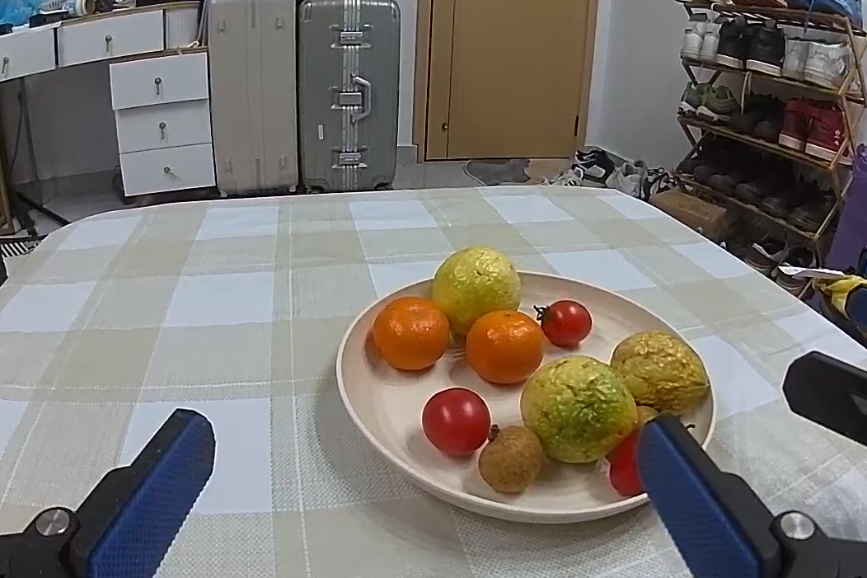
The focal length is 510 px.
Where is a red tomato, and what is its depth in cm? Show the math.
Position in the image: (457, 421)
Opposite edges: (432, 396), (481, 445)
Size in pixels = √((481 − 432)² + (445 − 396)²) = 69 px
Physical size ≈ 3.3 cm
Distance = focal length × physical size ÷ size in pixels = 510 × 3.3 ÷ 69 = 24.4 cm
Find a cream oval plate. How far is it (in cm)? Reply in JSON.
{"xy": [384, 399], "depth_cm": 27.5}
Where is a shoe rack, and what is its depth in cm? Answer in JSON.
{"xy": [750, 79], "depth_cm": 145.1}
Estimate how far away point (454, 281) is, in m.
0.314
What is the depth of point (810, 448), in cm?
23.7
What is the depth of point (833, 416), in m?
0.094
